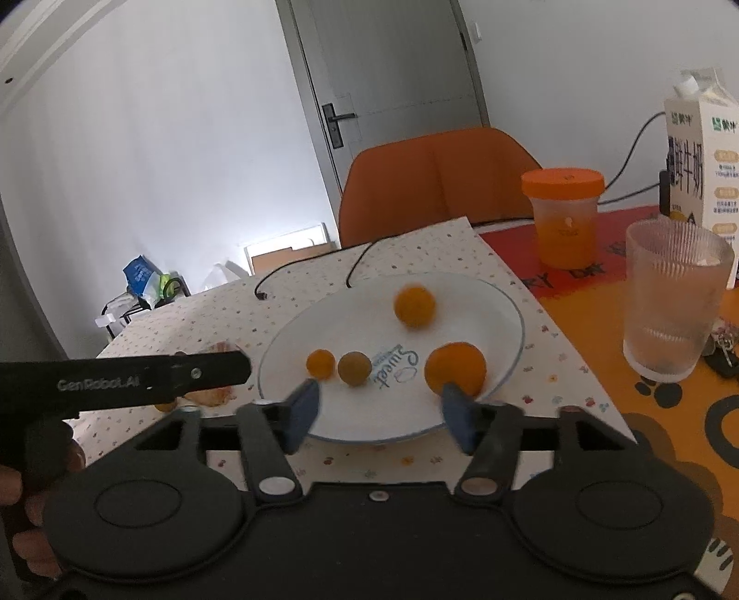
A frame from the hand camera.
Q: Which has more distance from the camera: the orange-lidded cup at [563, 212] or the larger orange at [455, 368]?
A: The orange-lidded cup is deeper.
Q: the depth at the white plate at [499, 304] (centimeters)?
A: Depth: 26.6 cm.
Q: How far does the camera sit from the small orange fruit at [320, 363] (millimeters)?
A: Depth: 279 mm.
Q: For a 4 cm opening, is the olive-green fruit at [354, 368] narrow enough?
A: yes
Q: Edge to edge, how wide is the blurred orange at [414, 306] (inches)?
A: About 1.6 in across.
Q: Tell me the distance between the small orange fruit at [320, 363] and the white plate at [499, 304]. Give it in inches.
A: Roughly 6.0 in.
